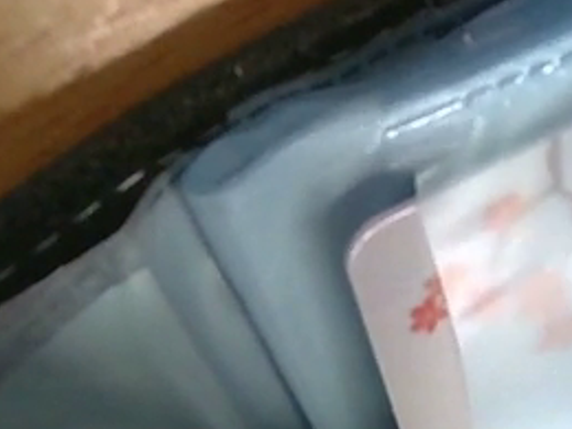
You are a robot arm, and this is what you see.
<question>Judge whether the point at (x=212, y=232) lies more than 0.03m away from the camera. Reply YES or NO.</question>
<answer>YES</answer>
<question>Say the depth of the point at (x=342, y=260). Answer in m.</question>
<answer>It's 0.056m away.</answer>
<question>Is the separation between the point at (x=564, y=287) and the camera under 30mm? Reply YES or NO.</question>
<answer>NO</answer>
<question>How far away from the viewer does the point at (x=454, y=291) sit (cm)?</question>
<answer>Around 6.0cm.</answer>
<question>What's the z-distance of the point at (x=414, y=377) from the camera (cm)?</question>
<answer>It's roughly 6.4cm from the lens.</answer>
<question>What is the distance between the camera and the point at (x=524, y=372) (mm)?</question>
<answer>Maybe 71mm.</answer>
